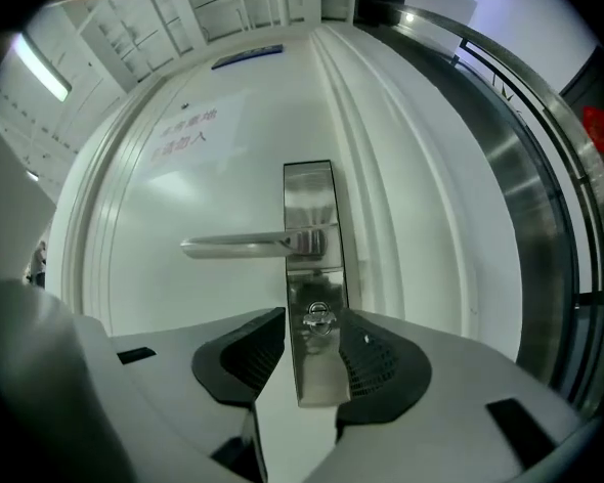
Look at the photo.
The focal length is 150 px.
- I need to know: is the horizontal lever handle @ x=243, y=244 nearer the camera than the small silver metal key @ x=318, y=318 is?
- yes
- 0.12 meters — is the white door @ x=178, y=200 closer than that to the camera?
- no
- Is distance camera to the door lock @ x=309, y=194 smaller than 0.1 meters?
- no
